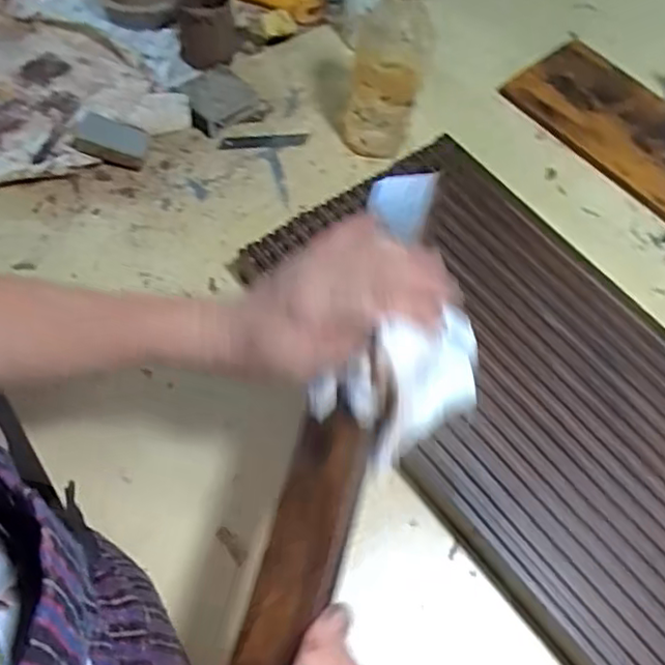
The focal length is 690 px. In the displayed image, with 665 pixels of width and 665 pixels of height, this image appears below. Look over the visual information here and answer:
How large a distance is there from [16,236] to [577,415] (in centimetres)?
54.9

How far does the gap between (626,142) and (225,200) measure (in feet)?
1.478

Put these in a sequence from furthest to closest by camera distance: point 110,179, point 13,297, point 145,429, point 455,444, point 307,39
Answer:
point 307,39 → point 110,179 → point 145,429 → point 455,444 → point 13,297

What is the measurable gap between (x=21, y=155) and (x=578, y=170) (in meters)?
0.602

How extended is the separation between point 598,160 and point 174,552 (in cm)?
59.1

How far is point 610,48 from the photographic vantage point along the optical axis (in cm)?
89.0

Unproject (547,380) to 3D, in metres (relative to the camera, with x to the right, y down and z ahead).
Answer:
(0.184, 0.041, 0.587)

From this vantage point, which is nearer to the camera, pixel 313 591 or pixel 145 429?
pixel 313 591

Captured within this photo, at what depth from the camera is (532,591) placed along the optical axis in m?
0.518

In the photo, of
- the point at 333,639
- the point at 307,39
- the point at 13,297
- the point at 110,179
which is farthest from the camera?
the point at 307,39

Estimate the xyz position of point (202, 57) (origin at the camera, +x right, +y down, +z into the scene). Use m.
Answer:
(-0.155, -0.327, 0.815)

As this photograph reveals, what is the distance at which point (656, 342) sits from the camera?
1.997 ft

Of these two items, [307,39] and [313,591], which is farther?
[307,39]

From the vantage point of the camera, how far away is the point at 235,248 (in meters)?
0.677

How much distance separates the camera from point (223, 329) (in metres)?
0.429

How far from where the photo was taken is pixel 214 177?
0.731 metres

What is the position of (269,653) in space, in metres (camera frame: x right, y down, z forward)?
(-0.032, 0.165, 0.352)

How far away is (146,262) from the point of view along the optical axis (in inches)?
26.53

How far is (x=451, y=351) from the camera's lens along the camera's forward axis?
1.400ft

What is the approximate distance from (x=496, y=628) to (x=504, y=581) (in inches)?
1.45

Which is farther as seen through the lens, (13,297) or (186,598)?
(186,598)

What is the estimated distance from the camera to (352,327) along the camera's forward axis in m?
0.406

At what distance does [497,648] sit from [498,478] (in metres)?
0.129
